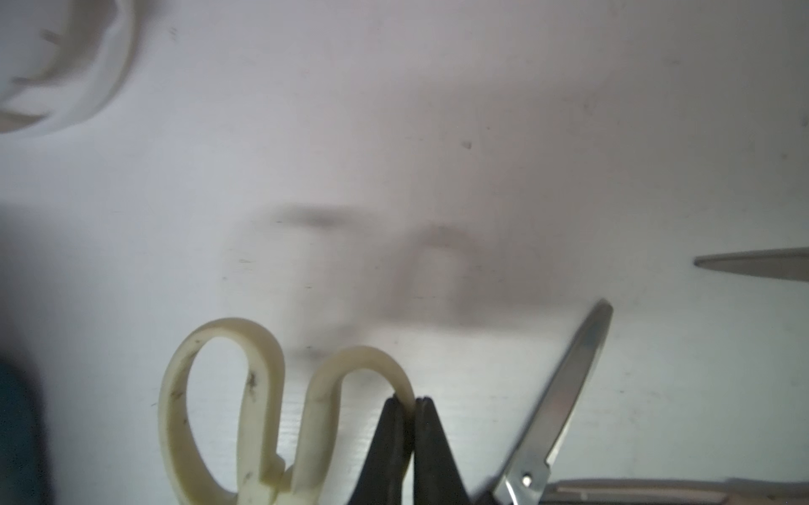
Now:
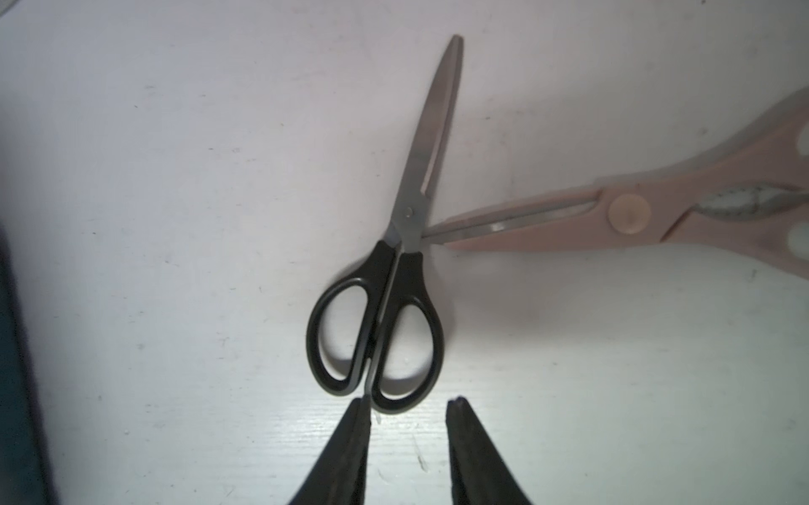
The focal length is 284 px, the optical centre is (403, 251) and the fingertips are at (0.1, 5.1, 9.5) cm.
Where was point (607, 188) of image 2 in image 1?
[734, 495]
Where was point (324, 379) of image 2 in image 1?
out of view
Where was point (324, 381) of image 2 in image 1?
out of view
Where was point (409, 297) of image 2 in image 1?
out of view
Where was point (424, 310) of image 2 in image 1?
out of view
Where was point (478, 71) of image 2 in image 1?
[620, 341]
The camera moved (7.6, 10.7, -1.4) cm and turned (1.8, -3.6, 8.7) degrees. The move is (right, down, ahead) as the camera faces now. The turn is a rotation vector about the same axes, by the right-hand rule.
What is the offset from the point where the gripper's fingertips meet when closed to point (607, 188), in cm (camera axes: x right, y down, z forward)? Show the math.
Match in image 1: (734, 495)
Lens distortion: small
Corrected for the turn = (734, 495) rotated by (-1.8, 3.6, -8.7) degrees = (829, 472)
Disparity in y = 472 − 188 = 284 px
Pixels from centre = 472 − 251 = 221 px
Depth = (focal length × move down − pixels from centre × move ahead) ÷ disparity = (284 × 10.7 − 221 × (-1.4)) ÷ 284 = (3038.8 − (-309.4)) ÷ 284 = 3348.2 ÷ 284 = 11.8 cm
Right of the camera ≈ 8.5 cm
Down from the camera ≈ -2.4 cm
Offset = (right, down, depth) − fingertips = (8.5, -2.4, 11.8) − (0.1, 5.1, 9.5) = (8.4, -7.5, 2.3) cm
Would closing now pinch that exact spot? no
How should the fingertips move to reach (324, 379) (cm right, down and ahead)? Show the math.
Match in image 1: out of view, so can't triangulate
Depth ≈ 13.9 cm
Right of the camera ≈ -3.9 cm
Down from the camera ≈ 5.9 cm
Offset = (right, down, depth) − fingertips = (-3.9, 5.9, 13.9) − (0.1, 5.1, 9.5) = (-4.0, 0.8, 4.4) cm
Would closing now pinch that exact spot? no
